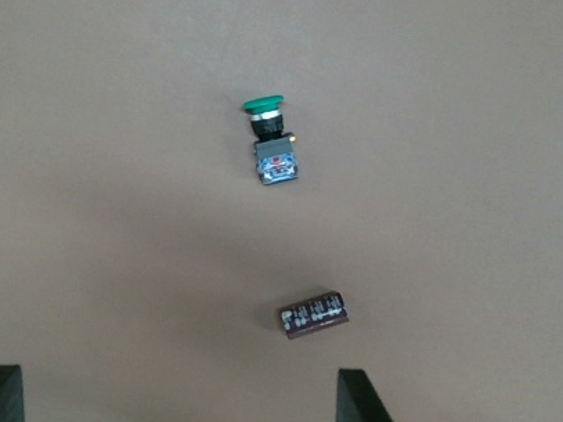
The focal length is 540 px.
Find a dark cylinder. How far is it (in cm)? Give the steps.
Location: (314, 314)
Opposite edges: (280, 324), (344, 304)
Size in pixels = sqrt((344 - 280)^2 + (324 - 304)^2) = 67 px
Physical size: about 6.3 cm
Distance from the camera = focal length * physical size / size in pixels = 540 * 6.3 / 67 = 50.8 cm
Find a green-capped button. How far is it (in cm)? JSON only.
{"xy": [271, 143], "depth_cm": 48.8}
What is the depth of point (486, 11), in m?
0.494
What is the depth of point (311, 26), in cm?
50.0
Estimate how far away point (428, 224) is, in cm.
52.0
